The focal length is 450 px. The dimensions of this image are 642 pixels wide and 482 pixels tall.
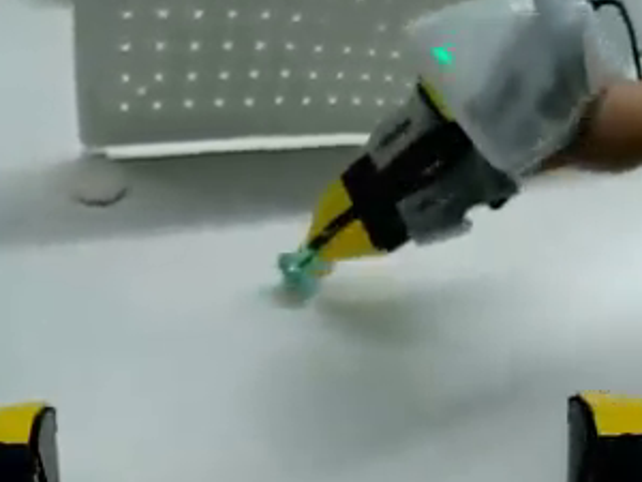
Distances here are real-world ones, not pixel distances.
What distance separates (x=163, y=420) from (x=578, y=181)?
54.3 cm

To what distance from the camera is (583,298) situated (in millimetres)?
370

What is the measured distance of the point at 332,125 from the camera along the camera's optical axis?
0.42 meters

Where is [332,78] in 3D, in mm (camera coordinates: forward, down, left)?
(378, -141, -11)

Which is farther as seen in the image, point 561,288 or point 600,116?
point 561,288

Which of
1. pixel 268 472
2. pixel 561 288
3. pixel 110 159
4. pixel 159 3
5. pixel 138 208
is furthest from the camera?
pixel 561 288

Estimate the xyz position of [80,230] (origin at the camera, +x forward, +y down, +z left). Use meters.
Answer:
(0.295, -0.004, 0.172)

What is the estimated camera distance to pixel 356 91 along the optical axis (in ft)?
1.31

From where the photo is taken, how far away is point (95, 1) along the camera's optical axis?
248mm

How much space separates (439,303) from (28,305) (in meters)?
0.29

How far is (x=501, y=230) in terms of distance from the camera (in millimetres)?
410

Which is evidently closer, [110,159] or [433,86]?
[433,86]

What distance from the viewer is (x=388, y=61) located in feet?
1.27

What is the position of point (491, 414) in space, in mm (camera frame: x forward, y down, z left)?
(272, 117, -112)

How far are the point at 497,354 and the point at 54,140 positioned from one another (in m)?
0.41

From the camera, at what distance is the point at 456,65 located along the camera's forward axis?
0.15 meters

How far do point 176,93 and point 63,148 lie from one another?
0.12 metres

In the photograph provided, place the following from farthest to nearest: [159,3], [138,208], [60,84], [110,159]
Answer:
[60,84]
[110,159]
[138,208]
[159,3]

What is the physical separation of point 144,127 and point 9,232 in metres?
0.14

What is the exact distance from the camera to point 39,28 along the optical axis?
484 millimetres

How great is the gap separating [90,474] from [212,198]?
225 mm

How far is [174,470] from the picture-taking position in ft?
0.68

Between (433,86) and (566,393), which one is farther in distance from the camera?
(566,393)
